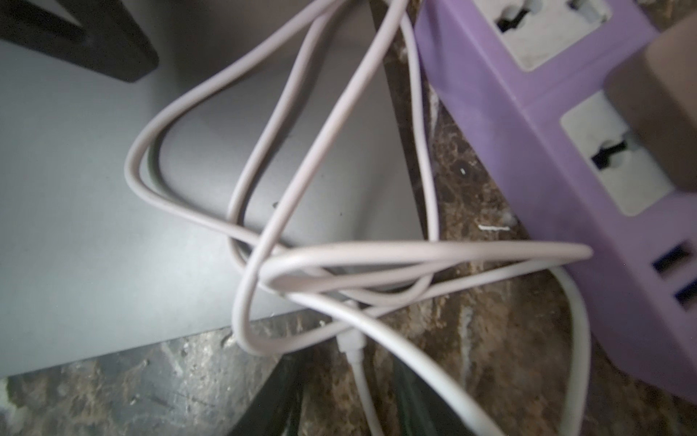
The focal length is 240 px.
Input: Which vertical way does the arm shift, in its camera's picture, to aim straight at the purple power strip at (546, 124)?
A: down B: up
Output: B
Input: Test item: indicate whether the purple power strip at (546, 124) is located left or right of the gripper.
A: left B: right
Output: B
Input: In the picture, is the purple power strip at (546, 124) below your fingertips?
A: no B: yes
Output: A
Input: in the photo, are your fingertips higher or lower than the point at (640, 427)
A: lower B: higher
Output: B
